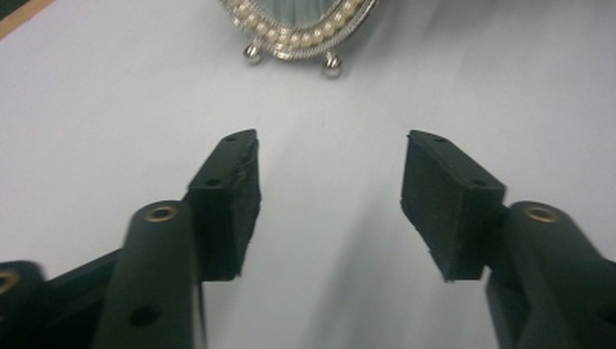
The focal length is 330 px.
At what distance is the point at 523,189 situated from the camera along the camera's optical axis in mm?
140

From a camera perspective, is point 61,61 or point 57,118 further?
point 61,61

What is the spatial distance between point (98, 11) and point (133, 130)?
17.5 cm

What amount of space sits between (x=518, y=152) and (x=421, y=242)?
6.5 cm

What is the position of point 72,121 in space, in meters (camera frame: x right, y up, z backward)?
(-0.154, 0.035, -0.216)

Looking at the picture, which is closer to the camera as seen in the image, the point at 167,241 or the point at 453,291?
the point at 167,241

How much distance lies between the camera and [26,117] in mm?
227

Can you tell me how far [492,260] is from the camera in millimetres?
77

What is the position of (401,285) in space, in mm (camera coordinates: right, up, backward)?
(36, -43, -128)

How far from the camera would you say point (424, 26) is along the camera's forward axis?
209 mm

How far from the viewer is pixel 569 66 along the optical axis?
17.1 cm

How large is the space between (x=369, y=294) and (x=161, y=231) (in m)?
0.088

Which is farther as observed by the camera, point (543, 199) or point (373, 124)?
point (373, 124)

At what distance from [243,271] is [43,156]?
0.156 meters

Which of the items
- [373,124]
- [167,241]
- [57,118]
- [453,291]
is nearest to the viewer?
[167,241]

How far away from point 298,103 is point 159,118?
0.087 metres

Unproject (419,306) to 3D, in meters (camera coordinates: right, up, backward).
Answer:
(0.041, -0.049, -0.123)

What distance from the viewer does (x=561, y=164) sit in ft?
0.470

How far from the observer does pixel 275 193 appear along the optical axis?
0.525 ft

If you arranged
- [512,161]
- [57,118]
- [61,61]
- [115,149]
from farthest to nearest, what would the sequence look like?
1. [61,61]
2. [57,118]
3. [115,149]
4. [512,161]

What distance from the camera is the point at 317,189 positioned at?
0.517ft

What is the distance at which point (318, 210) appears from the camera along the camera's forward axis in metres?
0.151

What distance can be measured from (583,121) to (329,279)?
13.9cm
